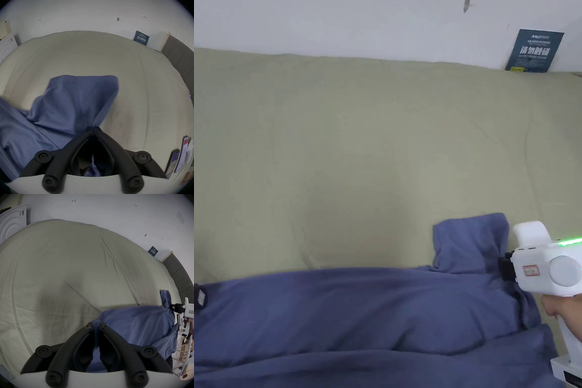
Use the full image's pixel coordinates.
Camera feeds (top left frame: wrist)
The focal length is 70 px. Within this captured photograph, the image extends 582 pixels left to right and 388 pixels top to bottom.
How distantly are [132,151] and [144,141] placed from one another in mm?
34

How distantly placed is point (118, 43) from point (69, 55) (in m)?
0.311

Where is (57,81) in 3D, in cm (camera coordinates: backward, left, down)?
(-15.2, 9.4, -3.8)

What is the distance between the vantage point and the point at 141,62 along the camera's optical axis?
0.798 feet

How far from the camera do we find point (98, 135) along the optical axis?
80 millimetres

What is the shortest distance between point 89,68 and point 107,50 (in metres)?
0.156

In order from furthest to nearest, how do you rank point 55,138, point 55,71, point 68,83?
1. point 55,71
2. point 68,83
3. point 55,138

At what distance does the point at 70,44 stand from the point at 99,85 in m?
0.297

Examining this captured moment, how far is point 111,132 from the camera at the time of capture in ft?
0.388

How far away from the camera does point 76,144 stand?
61 millimetres

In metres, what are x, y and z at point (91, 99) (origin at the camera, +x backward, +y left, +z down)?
(-0.137, 0.010, 0.004)

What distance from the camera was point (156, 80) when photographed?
0.660ft

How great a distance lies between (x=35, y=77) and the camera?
0.514 feet

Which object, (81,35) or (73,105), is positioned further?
(81,35)

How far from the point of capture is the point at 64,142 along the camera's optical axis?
97 mm

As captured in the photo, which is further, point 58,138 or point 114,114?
point 114,114

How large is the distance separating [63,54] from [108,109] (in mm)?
242

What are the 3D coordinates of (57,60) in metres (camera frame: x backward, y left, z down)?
(-0.198, 0.133, -0.125)

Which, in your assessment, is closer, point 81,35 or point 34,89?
point 34,89

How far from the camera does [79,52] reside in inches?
9.07

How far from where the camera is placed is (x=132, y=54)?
27.7 centimetres

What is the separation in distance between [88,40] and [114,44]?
14.0cm

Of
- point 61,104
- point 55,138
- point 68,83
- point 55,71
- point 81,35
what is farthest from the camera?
point 81,35
